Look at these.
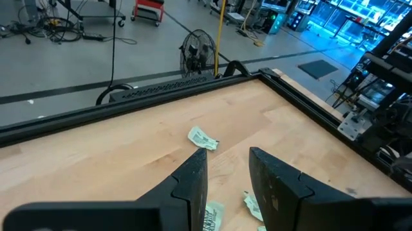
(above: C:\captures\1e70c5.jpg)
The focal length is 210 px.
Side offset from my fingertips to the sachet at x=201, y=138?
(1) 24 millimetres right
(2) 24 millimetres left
(2)
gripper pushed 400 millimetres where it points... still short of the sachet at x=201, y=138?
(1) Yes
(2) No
(2)
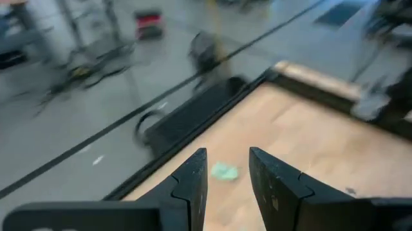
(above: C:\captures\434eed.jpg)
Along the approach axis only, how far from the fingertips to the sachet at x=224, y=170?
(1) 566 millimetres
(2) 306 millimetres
(2)
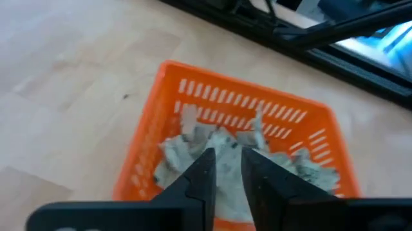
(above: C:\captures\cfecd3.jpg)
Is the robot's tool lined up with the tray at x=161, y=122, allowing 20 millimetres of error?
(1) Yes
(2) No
(2)
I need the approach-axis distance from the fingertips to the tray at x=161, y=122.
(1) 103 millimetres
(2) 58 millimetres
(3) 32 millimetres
(2)
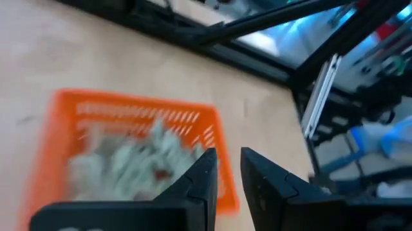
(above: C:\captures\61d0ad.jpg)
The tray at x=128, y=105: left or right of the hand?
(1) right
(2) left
(2)
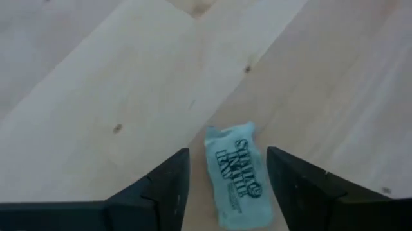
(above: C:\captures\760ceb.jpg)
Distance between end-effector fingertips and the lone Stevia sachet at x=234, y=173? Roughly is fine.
13 millimetres
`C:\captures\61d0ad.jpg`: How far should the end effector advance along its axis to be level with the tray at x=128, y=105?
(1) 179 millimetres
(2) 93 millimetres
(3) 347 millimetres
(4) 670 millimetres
(2)
